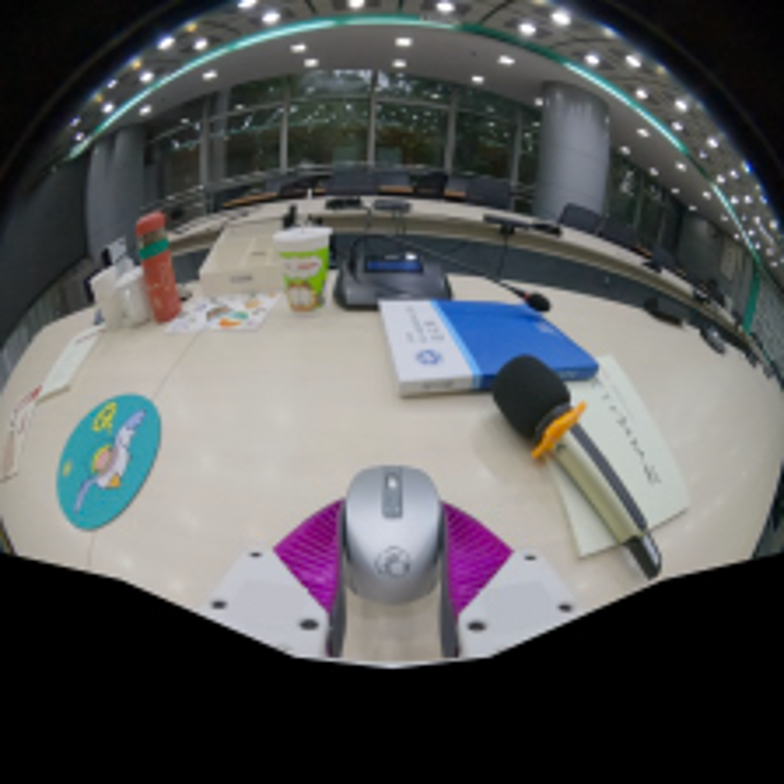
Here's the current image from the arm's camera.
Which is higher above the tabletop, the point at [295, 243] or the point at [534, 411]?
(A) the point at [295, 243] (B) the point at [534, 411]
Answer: A
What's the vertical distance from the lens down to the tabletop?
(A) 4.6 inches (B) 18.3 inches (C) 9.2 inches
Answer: C
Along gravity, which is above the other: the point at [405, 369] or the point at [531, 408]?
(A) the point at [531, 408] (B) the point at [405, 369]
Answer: A
